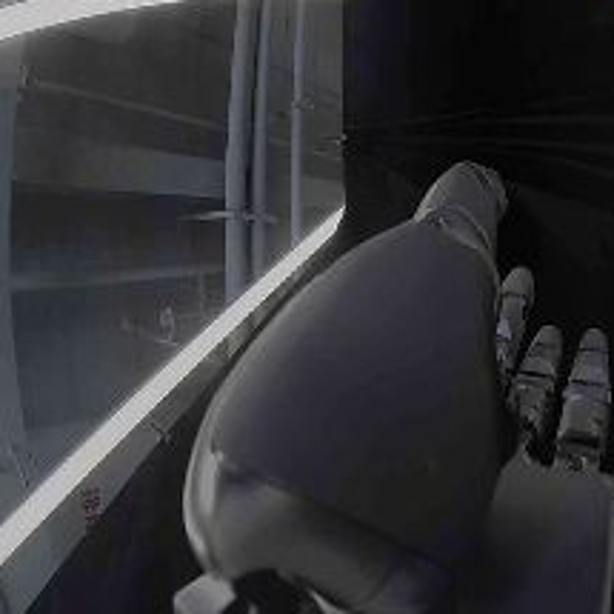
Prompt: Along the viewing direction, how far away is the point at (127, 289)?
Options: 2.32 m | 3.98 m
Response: 2.32 m

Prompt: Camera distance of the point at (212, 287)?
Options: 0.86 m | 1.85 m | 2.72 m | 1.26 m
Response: 2.72 m

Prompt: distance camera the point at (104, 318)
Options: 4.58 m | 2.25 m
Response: 2.25 m

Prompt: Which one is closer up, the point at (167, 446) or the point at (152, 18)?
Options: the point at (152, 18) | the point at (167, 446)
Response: the point at (167, 446)

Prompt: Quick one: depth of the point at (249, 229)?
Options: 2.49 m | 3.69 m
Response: 2.49 m

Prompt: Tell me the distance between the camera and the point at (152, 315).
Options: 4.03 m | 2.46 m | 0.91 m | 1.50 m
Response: 2.46 m

